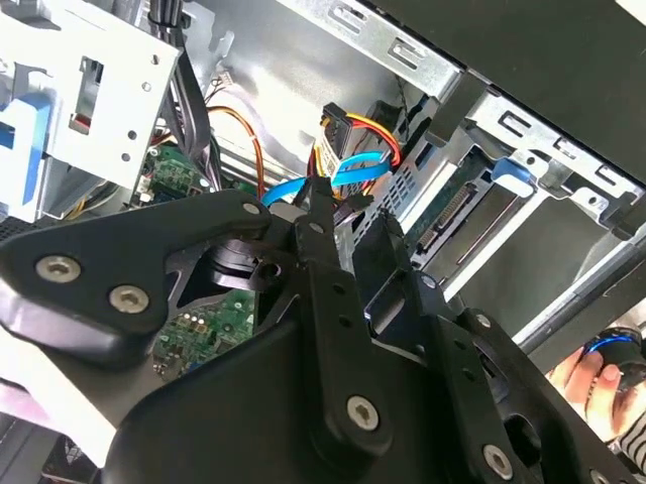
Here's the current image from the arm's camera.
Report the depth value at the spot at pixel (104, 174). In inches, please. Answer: 6.3 inches from the camera.
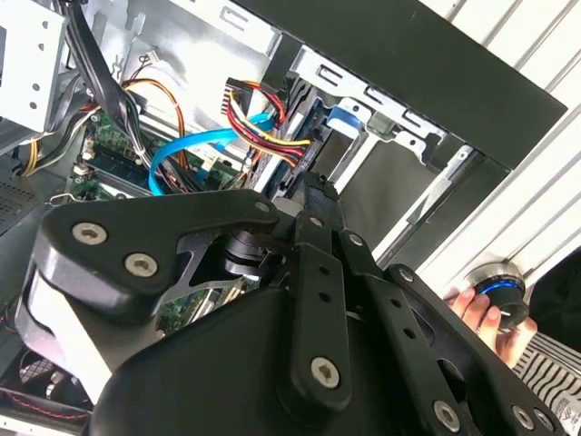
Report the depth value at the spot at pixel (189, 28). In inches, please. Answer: 11.9 inches from the camera.
